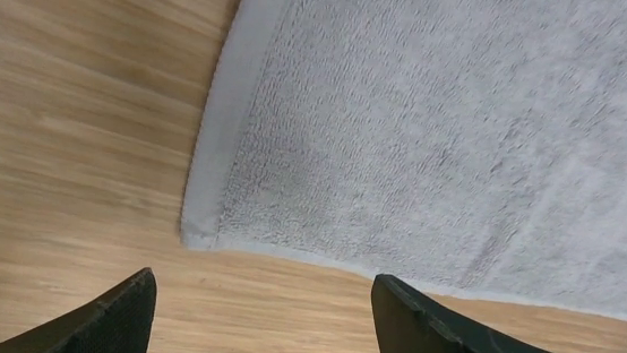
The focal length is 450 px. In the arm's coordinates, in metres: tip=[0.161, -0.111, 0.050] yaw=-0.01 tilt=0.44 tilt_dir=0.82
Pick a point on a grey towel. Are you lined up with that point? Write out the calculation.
Grey towel: at (420, 118)
Going straight down, the gripper lands at: (237, 222)
Offset right in the image ≈ 0.078 m
Offset up in the image ≈ 0.038 m
Image right, in the arm's axes = (cos(yaw), sin(yaw)) = (cos(-0.01), sin(-0.01)) = (1.000, -0.010)
Image up, in the arm's axes = (-sin(yaw), cos(yaw)) = (0.010, 1.000)
Move = offset right * image right + offset up * image up = 0.078 * (1.000, -0.010) + 0.038 * (0.010, 1.000) = (0.078, 0.037) m
New position = tip + move = (0.161, -0.111) + (0.078, 0.037) = (0.239, -0.074) m
Length of the move = sqrt(0.078^2 + 0.037^2) = 0.086 m
Lined up (within 0.02 m)? 0.086 >= 0.02, so no
